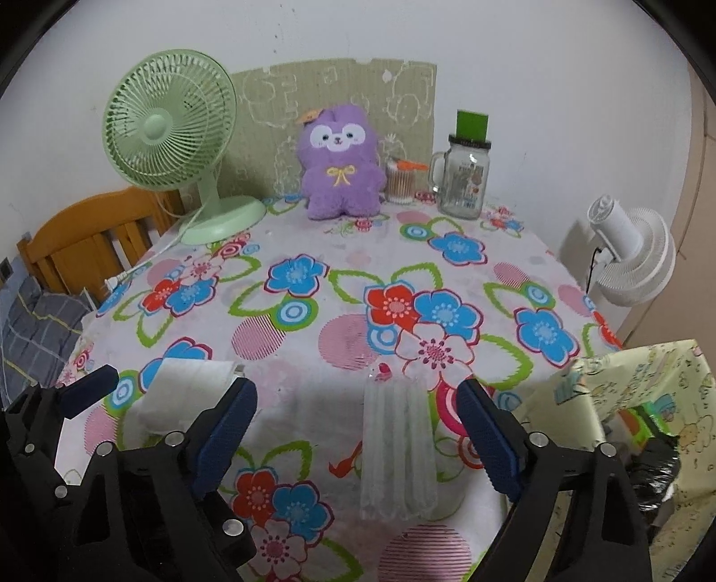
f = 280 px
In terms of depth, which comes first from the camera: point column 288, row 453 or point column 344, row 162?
point column 288, row 453
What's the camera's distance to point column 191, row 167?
approximately 30.1 cm
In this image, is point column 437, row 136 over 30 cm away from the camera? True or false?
true
